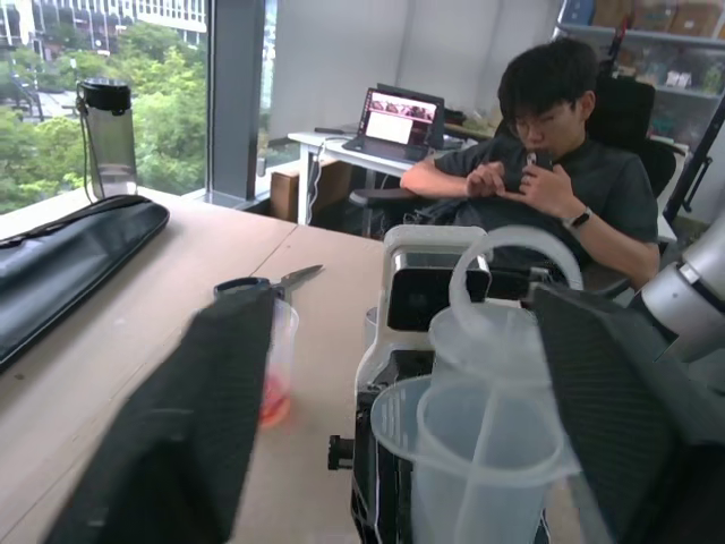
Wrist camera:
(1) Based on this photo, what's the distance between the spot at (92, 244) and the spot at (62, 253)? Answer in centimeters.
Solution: about 3.9 centimeters
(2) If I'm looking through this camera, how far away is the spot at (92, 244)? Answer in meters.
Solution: about 0.545 meters
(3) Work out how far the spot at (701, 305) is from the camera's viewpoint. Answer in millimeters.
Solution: about 310 millimeters
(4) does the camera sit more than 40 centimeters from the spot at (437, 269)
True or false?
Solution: false
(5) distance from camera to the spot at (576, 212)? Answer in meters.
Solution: about 0.890 meters
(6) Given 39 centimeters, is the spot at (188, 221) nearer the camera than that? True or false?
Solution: false
